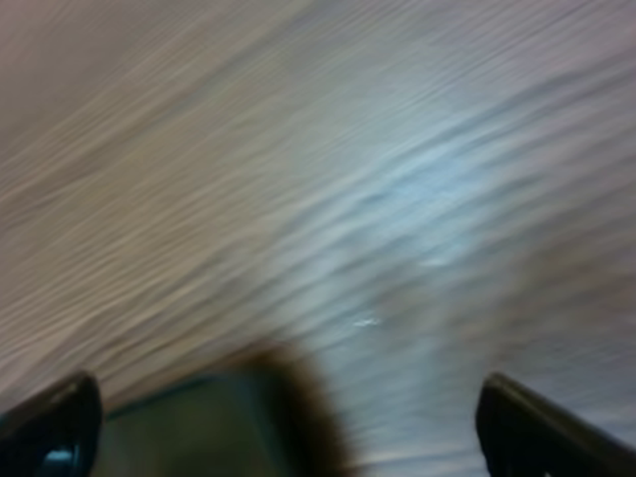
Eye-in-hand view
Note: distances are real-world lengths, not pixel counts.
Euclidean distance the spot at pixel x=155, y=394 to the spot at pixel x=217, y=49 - 19.2 cm
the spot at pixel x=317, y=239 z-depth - 20.4 cm
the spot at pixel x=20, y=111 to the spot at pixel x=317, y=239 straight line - 22.4 cm
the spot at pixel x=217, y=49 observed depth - 21.7 cm
